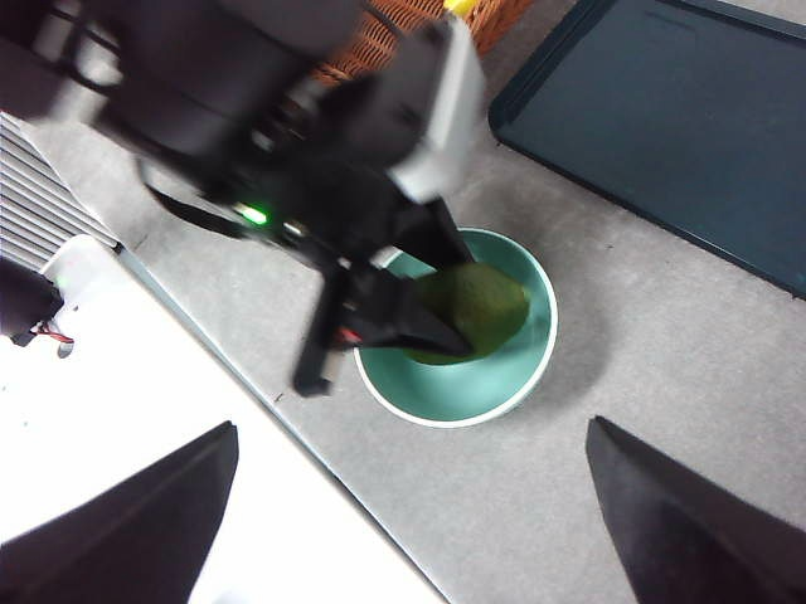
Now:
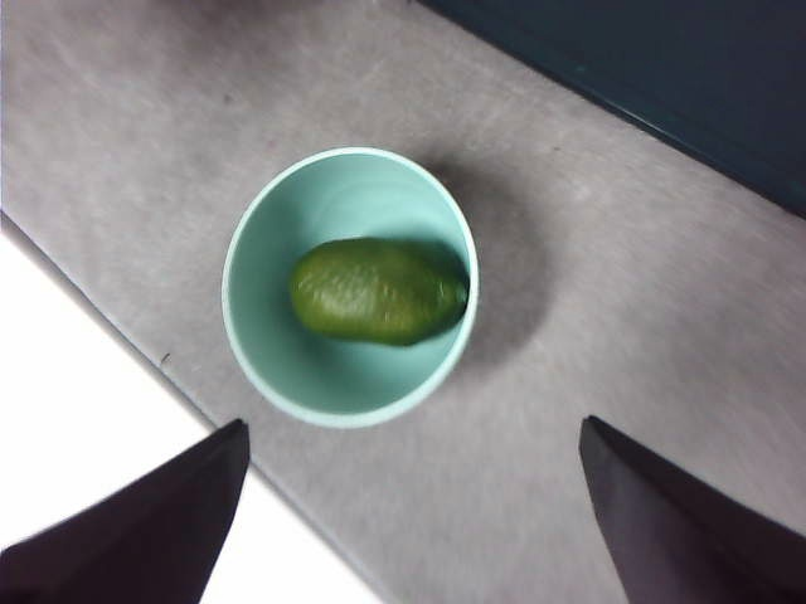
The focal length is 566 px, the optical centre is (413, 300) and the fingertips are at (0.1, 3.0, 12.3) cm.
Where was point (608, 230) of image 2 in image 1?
[653, 306]
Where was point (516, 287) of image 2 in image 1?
[578, 347]
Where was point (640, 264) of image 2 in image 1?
[679, 332]
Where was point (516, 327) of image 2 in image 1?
[579, 378]
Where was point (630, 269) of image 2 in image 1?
[671, 335]
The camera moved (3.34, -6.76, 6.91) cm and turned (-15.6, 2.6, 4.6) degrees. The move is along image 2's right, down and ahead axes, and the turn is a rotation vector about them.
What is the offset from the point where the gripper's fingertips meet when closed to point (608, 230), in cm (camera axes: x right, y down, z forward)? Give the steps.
Match in image 1: (653, 306)
Lens distortion: small
Without the rotation = (653, 306) rotated by (15.6, -2.6, -4.6) degrees = (625, 131)
Shift in y = 131 - 230 = -99 px
Pixels from centre = 131 - 300 = -169 px
Depth = (focal length * move down - pixels from centre * move ahead) / shift = (566 * (-6.76) - (-169) * 6.91) / (-99) = (-3826.16 - (-1167.79)) / (-99) = -2658.37 / (-99) = 26.9 cm
Right of the camera = (x - centre x) * depth / focal length = (608 - 413) * 26.9 / 566 = 9.3 cm
Down from the camera = (y - centre y) * depth / focal length = (230 - 300) * 26.9 / 566 = -3.3 cm
Offset = (right, down, depth) - fingertips = (9.3, -3.3, 26.9) - (0.1, 3.0, 12.3) = (9.2, -6.3, 14.6) cm
Is that point where the fingertips would close? no
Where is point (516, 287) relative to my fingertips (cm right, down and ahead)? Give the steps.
Match in image 1: (578, 347)
Lens distortion: small
Without the rotation = (578, 347) rotated by (15.6, -2.6, -4.6) degrees = (550, 179)
Shift in y = 179 - 287 = -108 px
Pixels from centre = 179 - 300 = -121 px
Depth = (focal length * move down - pixels from centre * move ahead) / shift = (566 * (-6.76) - (-121) * 6.91) / (-108) = (-3826.16 - (-836.11)) / (-108) = -2990.05 / (-108) = 27.7 cm
Right of the camera = (x - centre x) * depth / focal length = (516 - 413) * 27.7 / 566 = 5.0 cm
Down from the camera = (y - centre y) * depth / focal length = (287 - 300) * 27.7 / 566 = -0.6 cm
Offset = (right, down, depth) - fingertips = (5.0, -0.6, 27.7) - (0.1, 3.0, 12.3) = (4.9, -3.6, 15.4) cm
Is that point where the fingertips would close? no
